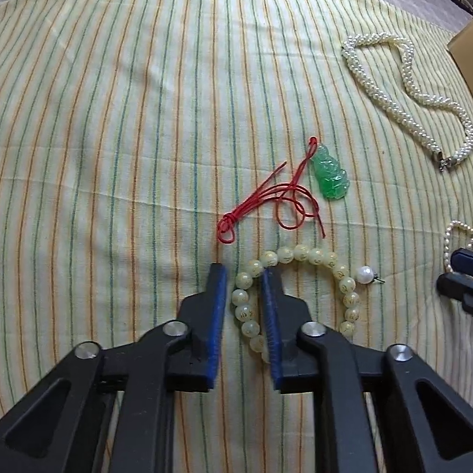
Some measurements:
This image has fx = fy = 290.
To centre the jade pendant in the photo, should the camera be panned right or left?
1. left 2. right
2.

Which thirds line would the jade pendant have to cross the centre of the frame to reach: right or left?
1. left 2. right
1.

